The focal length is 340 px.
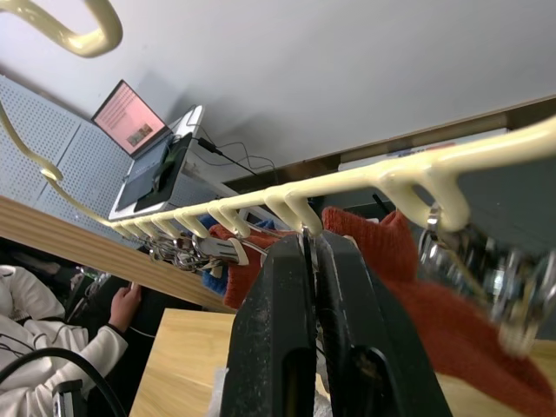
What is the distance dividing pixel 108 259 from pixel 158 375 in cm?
27.7

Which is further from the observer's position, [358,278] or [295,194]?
[295,194]

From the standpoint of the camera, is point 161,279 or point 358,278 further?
point 161,279

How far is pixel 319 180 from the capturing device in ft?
0.31

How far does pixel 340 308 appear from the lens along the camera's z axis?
6.6cm

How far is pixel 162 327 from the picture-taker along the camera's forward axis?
75.2 cm

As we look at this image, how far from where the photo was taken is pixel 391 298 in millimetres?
68

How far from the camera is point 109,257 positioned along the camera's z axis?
23.56 inches

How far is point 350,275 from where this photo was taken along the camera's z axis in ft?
0.24

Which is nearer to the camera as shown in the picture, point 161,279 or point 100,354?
point 161,279

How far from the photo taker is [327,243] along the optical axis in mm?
84

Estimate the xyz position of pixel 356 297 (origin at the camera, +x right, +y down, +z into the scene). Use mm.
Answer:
(16, 18, 67)

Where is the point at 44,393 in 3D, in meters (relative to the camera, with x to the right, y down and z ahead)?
(-0.535, 0.429, 0.767)

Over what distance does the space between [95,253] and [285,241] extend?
1.960 feet

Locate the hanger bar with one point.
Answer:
(366,178)

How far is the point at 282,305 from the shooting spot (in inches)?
2.59

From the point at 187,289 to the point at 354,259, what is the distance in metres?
0.65

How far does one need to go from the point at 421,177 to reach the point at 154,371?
2.557ft
